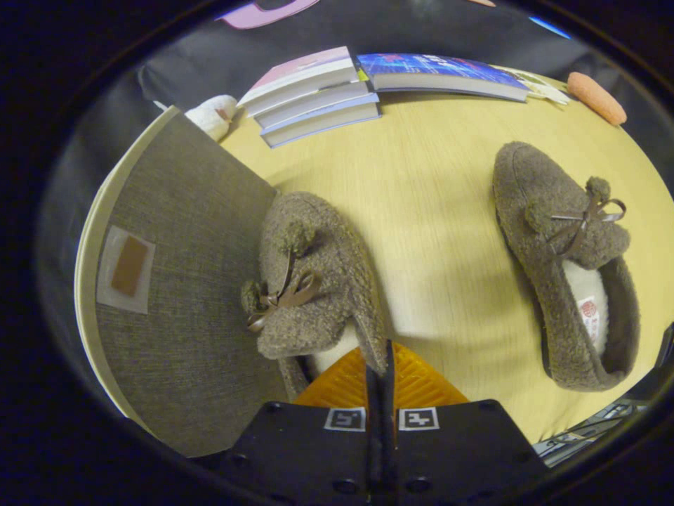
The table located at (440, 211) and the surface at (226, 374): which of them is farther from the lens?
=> table located at (440, 211)
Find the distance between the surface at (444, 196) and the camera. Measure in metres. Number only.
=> 0.195
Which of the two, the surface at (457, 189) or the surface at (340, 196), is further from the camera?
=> surface at (340, 196)
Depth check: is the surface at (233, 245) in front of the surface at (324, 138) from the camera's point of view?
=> yes
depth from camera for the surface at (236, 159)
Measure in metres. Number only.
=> 0.183
